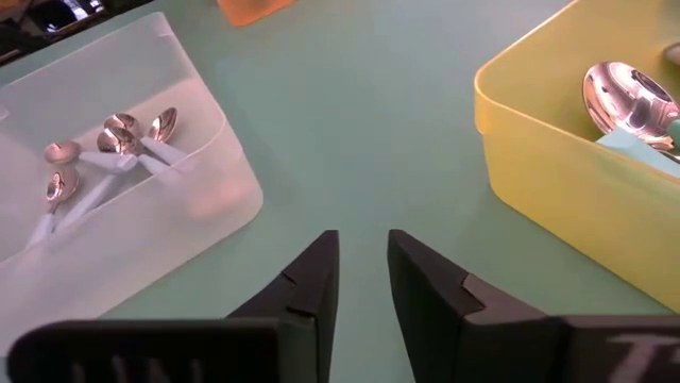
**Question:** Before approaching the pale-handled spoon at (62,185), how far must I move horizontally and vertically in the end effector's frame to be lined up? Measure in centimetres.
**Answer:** 24.5 centimetres to the left and 4.1 centimetres down

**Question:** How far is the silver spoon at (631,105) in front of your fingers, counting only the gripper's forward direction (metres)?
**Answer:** approx. 0.074 metres

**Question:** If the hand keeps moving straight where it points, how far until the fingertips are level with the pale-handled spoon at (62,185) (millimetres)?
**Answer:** approx. 177 millimetres

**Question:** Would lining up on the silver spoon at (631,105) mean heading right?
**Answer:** yep

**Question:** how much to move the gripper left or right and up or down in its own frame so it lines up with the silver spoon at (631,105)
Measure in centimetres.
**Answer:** 13.1 centimetres to the right and 3.7 centimetres up

